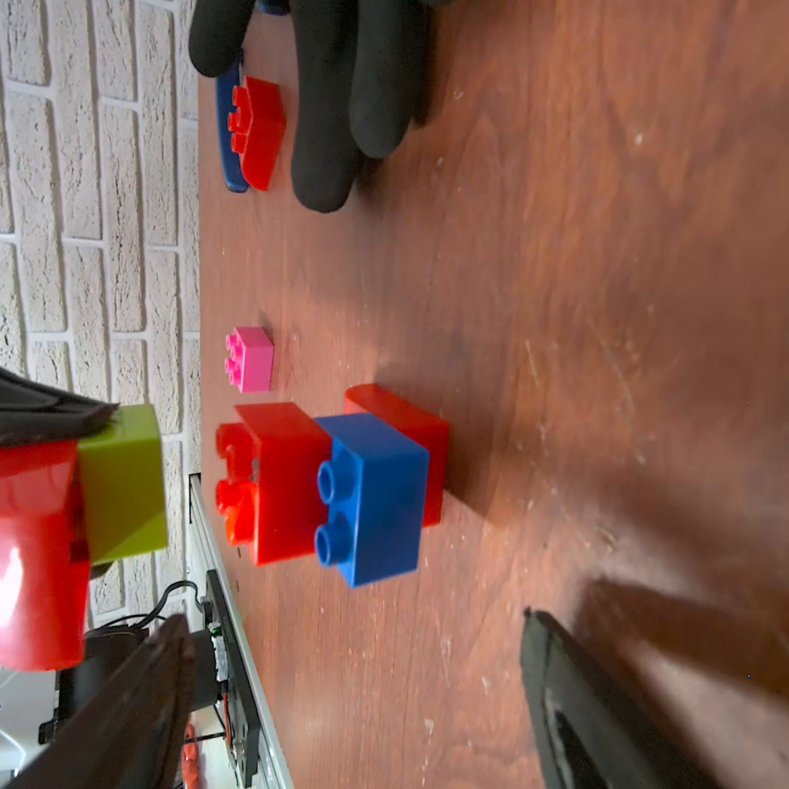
Sideways move to line up with the blue brick at (x=372, y=499), please. Report lengths in m. Use signs: + is right.
+0.002
The lime green brick at (x=125, y=478) sits on which side of the fingers, left or right?
left
In the wrist cam, what up/down offset separates the end effector's pointing axis from the lime green brick at (x=125, y=478) in m? Count up as positive.
+0.015
How far ahead of your fingertips is the blue brick at (x=372, y=499), counting only the way the gripper faces in m?
0.019
